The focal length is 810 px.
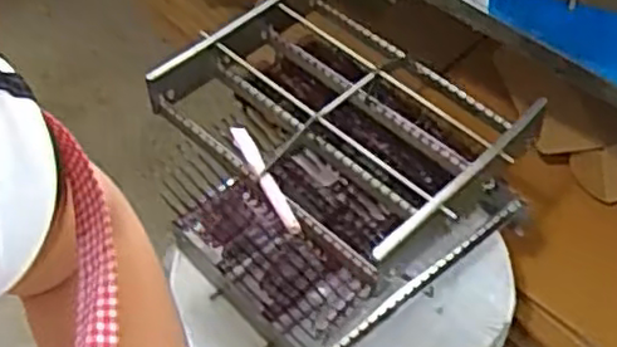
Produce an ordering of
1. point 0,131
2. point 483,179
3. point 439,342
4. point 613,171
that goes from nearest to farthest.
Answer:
point 0,131
point 483,179
point 439,342
point 613,171

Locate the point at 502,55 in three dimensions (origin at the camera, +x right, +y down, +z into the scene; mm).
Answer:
(294, -179, 1206)

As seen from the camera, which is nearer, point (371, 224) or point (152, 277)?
point (152, 277)

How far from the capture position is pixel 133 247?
444 millimetres

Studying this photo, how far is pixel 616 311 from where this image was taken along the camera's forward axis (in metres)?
1.096

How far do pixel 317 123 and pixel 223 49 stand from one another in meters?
0.141

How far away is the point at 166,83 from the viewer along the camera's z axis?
827 millimetres

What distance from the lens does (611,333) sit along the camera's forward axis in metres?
1.089

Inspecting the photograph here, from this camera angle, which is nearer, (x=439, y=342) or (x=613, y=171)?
(x=439, y=342)

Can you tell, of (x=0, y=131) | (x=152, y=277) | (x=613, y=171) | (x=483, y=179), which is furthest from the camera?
(x=613, y=171)

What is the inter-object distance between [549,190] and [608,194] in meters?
0.081

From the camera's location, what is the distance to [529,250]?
1108mm

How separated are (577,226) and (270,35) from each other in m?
0.536

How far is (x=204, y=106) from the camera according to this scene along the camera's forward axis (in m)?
0.911

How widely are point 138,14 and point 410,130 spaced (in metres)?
1.435

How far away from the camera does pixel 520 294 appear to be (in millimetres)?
1076

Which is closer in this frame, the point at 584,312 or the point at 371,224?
the point at 371,224

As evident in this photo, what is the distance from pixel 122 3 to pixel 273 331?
4.758ft

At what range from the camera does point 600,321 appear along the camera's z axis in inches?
43.24

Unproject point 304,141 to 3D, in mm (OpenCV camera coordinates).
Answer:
(-3, -31, 786)

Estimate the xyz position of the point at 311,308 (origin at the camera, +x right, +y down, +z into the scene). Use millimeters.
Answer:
(3, 130, 782)

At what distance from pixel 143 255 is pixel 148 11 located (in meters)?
1.704

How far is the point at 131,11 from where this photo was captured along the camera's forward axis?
6.845 ft
